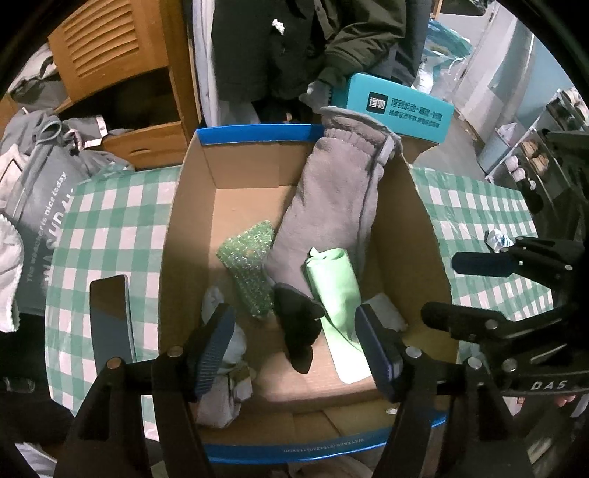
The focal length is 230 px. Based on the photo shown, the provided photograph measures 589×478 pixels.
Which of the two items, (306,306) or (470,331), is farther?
(306,306)

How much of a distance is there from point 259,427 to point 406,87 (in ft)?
2.196

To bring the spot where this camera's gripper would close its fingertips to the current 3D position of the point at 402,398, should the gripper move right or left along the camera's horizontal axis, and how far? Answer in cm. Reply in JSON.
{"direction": "right", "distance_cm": 3.7}

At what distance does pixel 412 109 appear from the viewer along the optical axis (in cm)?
43.4

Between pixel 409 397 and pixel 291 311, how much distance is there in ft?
0.571

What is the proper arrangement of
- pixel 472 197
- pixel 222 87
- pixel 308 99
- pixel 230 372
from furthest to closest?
pixel 308 99 → pixel 222 87 → pixel 472 197 → pixel 230 372

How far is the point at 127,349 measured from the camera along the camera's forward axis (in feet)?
0.685

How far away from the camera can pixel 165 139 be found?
60.5 cm

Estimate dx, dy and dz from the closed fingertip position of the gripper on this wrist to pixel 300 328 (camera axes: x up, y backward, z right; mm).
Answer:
(-47, -88, 8)

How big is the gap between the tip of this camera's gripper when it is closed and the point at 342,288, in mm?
101

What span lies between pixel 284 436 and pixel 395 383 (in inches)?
5.50

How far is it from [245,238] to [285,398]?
7.71 inches

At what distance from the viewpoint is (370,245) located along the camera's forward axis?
0.288 meters

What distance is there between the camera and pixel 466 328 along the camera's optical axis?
0.286 ft

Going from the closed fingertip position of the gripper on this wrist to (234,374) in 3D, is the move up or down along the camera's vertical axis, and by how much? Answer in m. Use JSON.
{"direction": "down", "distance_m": 0.078}

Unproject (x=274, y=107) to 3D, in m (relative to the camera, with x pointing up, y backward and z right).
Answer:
(0.530, -0.734, -0.073)

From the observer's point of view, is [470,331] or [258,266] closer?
[470,331]

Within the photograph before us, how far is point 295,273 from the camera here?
0.743 ft

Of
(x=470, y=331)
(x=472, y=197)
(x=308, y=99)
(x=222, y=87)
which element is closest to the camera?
(x=470, y=331)

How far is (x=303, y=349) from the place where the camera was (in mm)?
212

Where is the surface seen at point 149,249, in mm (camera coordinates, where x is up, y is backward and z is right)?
(-3, -270, -202)

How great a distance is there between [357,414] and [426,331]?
4.27 inches

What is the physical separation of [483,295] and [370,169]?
0.333m

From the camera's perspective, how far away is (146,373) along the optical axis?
0.205 ft

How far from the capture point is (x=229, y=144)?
0.764ft

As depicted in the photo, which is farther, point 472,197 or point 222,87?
point 222,87

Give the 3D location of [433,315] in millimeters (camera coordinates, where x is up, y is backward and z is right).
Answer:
(-40, -109, 82)
